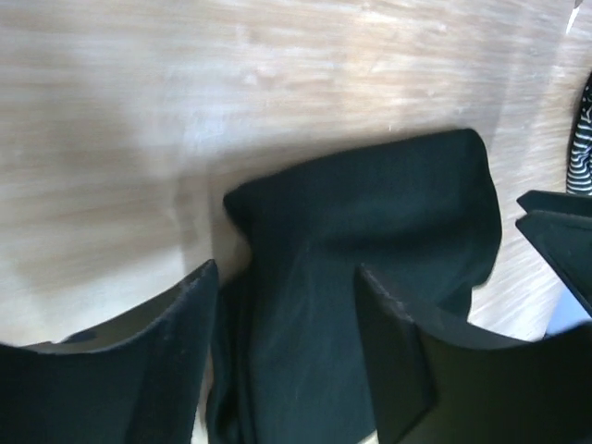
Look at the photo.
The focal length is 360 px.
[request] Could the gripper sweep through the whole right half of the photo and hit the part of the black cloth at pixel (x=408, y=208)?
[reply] yes
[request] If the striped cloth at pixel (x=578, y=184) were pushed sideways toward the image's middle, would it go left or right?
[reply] left
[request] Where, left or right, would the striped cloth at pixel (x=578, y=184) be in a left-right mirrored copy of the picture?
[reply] left
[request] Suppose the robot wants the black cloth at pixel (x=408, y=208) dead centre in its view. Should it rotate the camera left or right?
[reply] right
